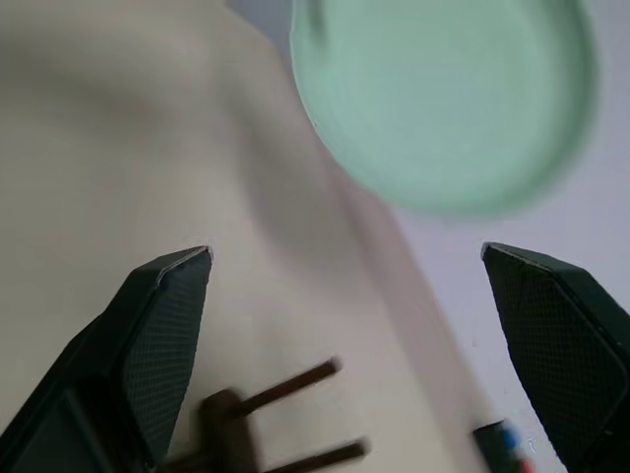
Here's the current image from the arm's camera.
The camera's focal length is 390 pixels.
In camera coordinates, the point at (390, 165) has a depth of 0.27 m.
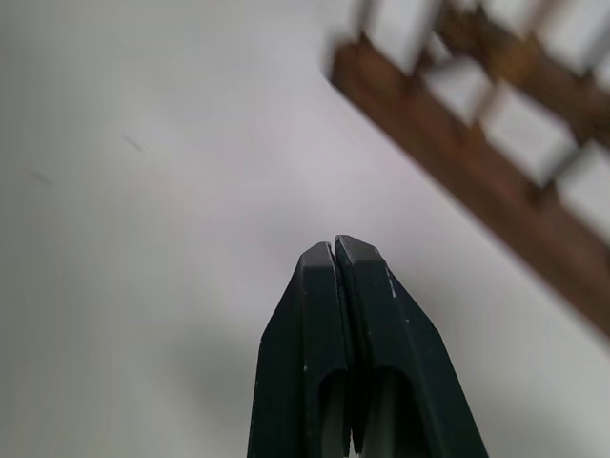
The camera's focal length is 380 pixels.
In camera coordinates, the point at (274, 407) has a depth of 0.06 m.
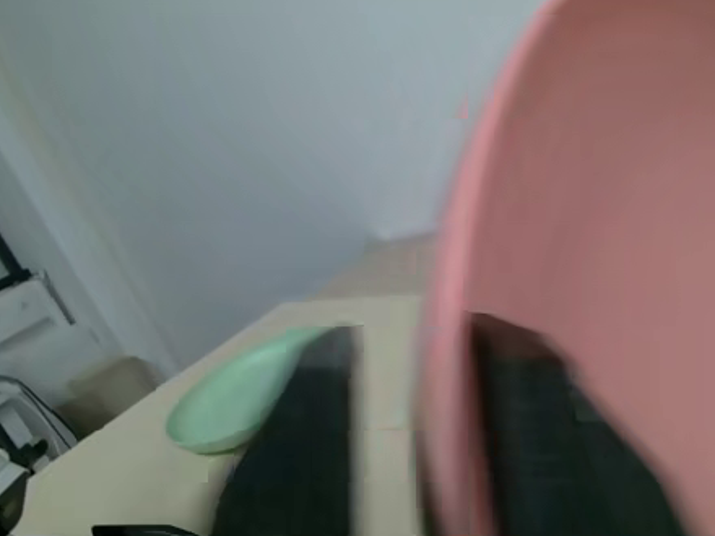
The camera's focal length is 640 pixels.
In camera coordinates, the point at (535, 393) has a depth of 0.07 m.
